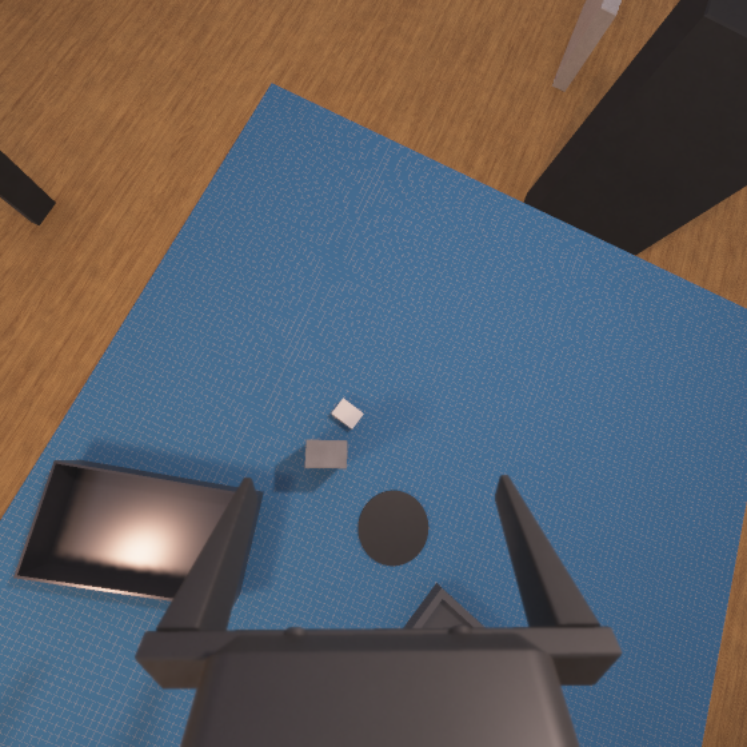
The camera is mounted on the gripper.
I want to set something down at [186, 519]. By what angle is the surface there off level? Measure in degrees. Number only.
0
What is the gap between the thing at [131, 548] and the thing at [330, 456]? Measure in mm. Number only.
67
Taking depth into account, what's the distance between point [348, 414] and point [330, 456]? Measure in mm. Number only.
109
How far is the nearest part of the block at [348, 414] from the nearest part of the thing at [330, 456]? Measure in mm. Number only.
22
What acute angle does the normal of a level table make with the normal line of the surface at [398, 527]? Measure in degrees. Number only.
0
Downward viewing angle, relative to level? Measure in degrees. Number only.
77
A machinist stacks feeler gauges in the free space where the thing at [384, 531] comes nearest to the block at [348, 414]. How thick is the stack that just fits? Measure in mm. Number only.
96
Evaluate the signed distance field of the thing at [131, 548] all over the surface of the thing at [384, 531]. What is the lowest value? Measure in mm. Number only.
133
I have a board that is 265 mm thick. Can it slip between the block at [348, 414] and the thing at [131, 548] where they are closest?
No
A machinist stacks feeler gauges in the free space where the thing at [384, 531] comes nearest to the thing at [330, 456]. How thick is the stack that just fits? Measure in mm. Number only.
60
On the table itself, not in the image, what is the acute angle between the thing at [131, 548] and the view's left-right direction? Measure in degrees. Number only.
10
